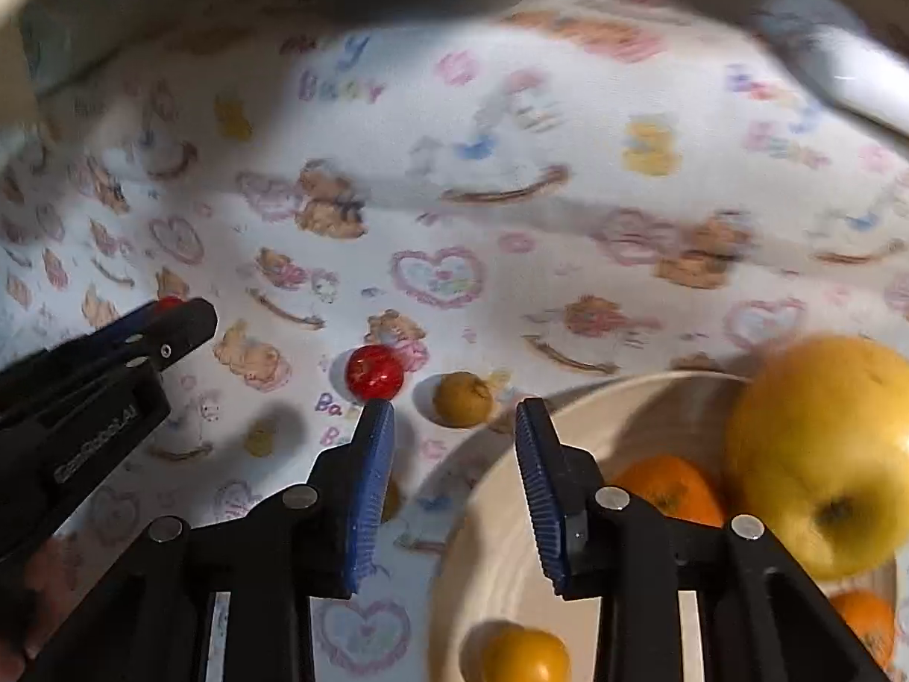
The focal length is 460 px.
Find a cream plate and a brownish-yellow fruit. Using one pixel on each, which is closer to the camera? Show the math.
Cream plate: at (490, 527), depth ≈ 14.3 cm
Brownish-yellow fruit: at (464, 398), depth ≈ 17.9 cm
Comparison: 14.3 < 17.9
Closer to the camera: cream plate
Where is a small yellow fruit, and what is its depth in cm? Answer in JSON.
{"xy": [525, 670], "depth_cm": 10.0}
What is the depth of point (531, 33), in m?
0.108
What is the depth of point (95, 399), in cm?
8.8
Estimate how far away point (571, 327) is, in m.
0.175
